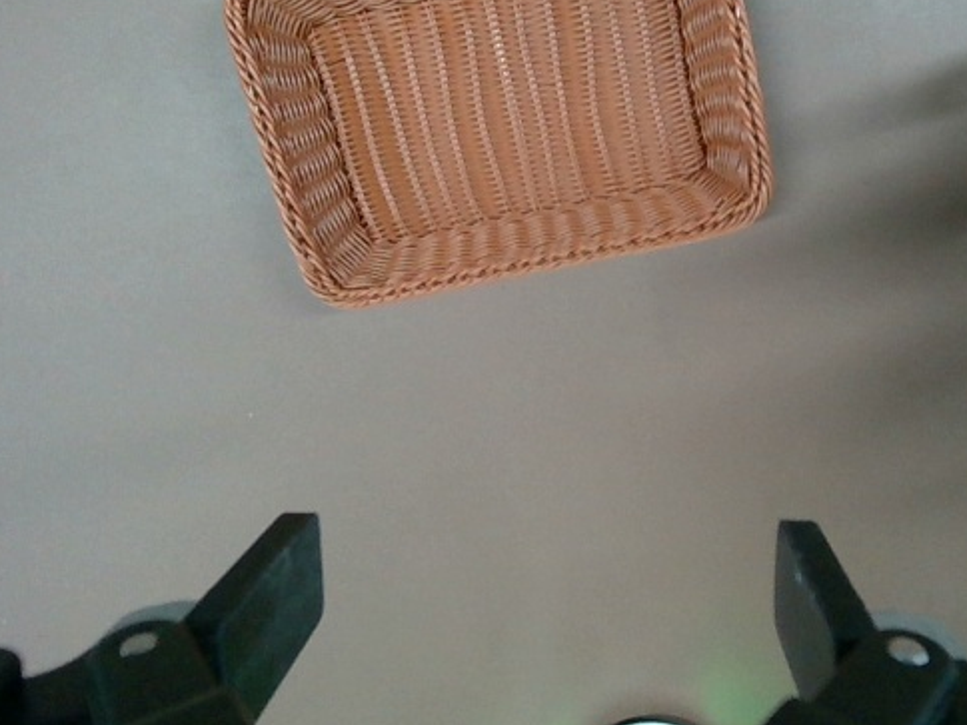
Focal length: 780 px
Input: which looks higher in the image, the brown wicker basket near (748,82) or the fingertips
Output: The brown wicker basket near (748,82)
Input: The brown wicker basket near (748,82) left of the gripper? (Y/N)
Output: N
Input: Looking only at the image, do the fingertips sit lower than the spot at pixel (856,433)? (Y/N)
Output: Y
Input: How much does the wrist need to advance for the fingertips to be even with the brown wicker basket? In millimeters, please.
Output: About 384 millimeters
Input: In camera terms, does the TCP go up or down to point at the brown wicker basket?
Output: Up
